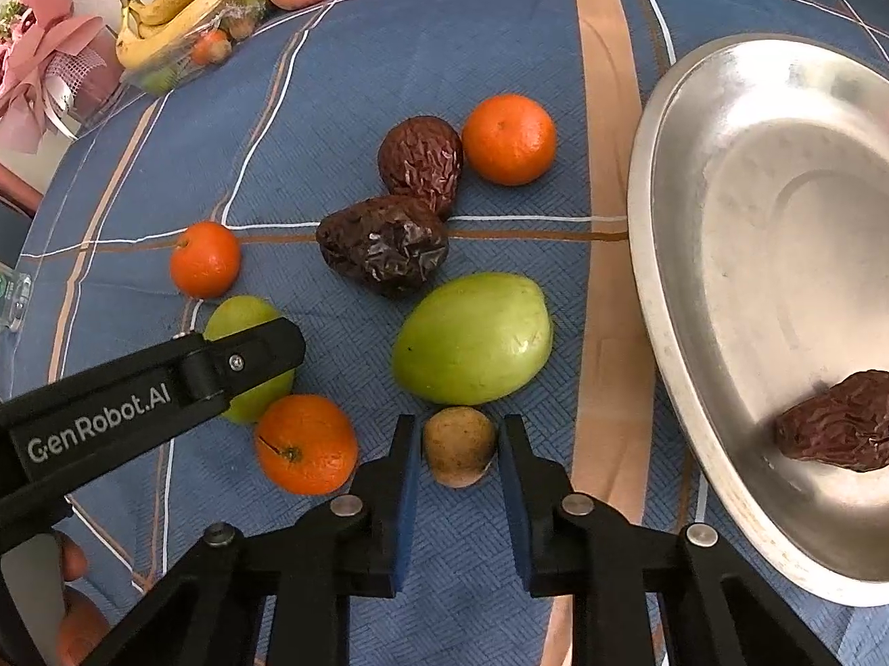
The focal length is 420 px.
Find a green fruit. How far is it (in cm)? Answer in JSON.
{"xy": [473, 342], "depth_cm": 11.3}
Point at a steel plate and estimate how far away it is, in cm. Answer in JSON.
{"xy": [785, 153], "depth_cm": 12.7}
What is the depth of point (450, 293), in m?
0.121
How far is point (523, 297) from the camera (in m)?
0.114
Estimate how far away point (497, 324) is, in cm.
11.2
